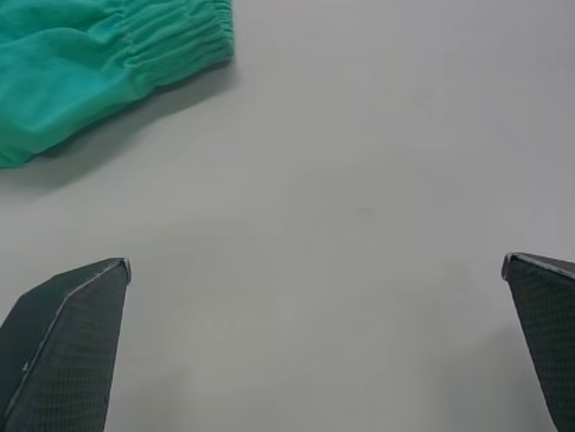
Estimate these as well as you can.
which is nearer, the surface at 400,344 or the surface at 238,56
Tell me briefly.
The surface at 400,344.
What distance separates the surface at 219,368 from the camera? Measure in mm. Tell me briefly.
117 millimeters, roughly.
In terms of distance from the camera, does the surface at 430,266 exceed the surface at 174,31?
no
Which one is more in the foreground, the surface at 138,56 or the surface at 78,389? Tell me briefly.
The surface at 78,389 is closer to the camera.
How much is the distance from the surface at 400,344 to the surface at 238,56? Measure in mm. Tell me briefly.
Just about 110 millimeters.
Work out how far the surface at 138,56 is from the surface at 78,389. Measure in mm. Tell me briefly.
It comes to 113 millimeters.
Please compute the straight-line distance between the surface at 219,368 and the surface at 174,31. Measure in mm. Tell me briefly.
My estimate is 101 millimeters.
